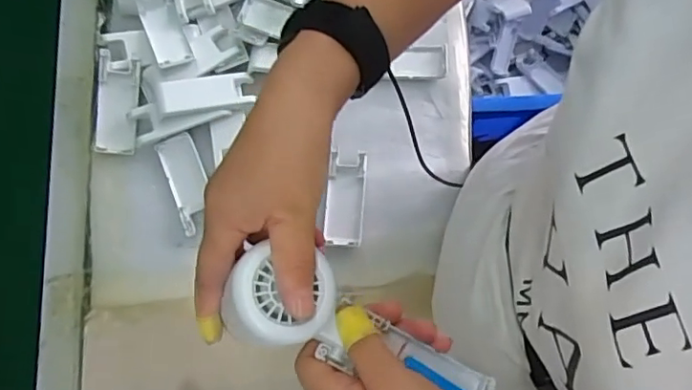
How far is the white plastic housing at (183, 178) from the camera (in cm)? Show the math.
Opposite edges: (162, 141), (195, 234)
True span: about 10.3 cm
Span in the image = sqrt((195 - 162)^2 + (234 - 141)^2) = 99 px
Focal length: about 560 px
Distance from the camera = focal length * true span / span in the image = 560 * 10.3 / 99 = 58.3 cm
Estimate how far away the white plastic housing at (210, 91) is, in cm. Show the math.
Opposite edges: (154, 93), (252, 81)
True span: about 10.4 cm
Span in the image = sqrt((252 - 154)^2 + (93 - 81)^2) = 99 px
Distance from the camera = focal length * true span / span in the image = 560 * 10.4 / 99 = 58.8 cm
